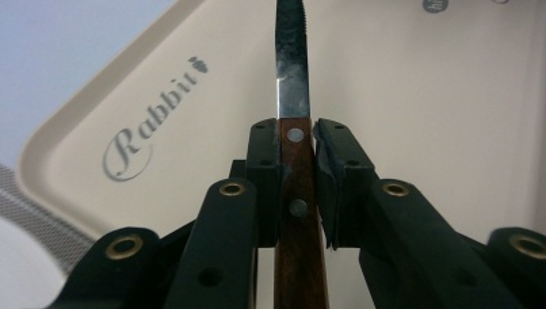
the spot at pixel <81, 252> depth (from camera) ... 148 mm.
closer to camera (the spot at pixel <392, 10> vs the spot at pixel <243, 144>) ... The spot at pixel <243, 144>.
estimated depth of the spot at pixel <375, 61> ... 203 mm.
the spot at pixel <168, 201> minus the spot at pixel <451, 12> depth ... -69 mm.
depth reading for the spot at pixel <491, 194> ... 148 mm.
